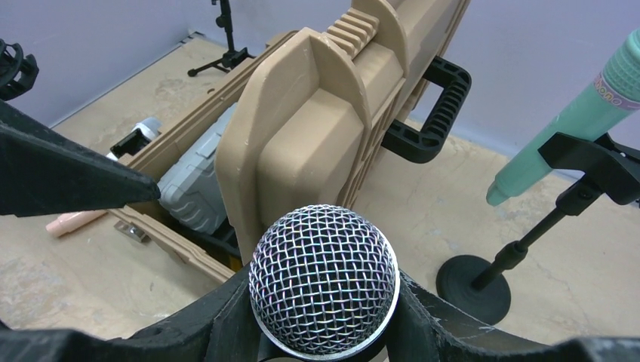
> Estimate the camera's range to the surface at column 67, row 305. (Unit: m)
0.444 meters
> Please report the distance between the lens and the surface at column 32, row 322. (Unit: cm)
43.1 centimeters
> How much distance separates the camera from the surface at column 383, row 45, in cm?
18.0 centimeters
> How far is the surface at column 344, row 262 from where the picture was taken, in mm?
95 millimeters
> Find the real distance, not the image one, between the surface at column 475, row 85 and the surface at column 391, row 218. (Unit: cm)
32.6 centimeters
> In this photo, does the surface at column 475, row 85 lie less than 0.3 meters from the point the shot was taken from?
Nope
